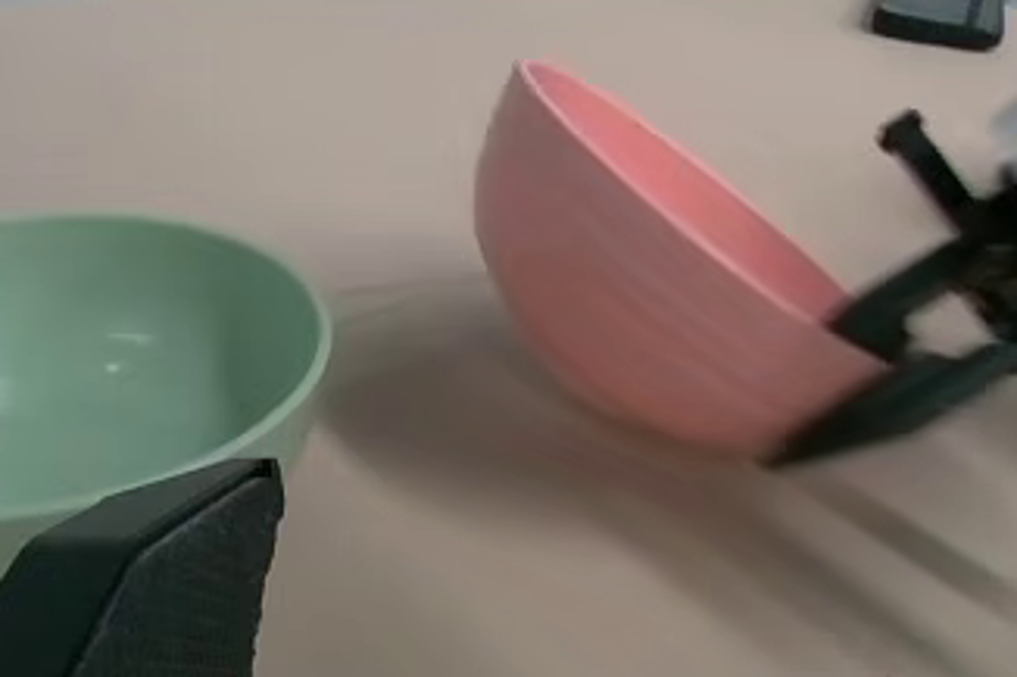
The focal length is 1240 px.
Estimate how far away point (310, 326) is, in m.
0.305
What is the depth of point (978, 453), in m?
0.366
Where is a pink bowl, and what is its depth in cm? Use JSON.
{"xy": [672, 307], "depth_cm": 29.4}
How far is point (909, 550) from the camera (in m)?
0.326
